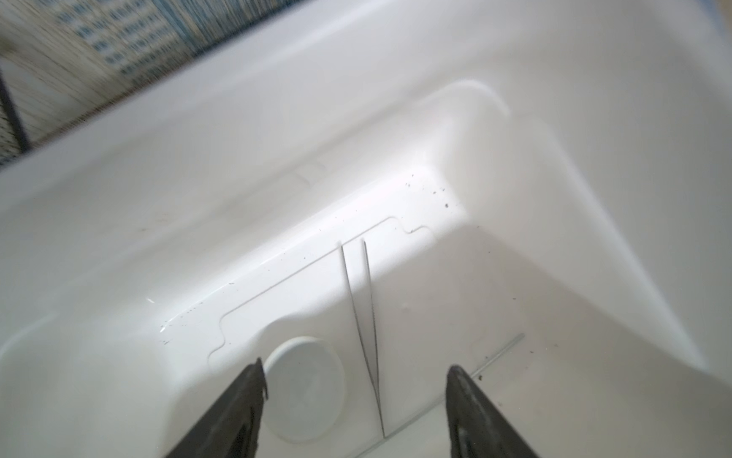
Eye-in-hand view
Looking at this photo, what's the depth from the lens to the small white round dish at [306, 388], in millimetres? Depth: 227 millimetres.
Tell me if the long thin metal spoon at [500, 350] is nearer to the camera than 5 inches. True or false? False
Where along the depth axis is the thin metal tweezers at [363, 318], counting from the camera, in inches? Approximately 9 inches.
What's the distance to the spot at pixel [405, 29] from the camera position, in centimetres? Close to 9 centimetres.
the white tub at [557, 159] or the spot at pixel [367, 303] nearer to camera Going with the white tub at [557, 159].
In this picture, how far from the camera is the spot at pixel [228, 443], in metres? 0.07 metres, roughly.
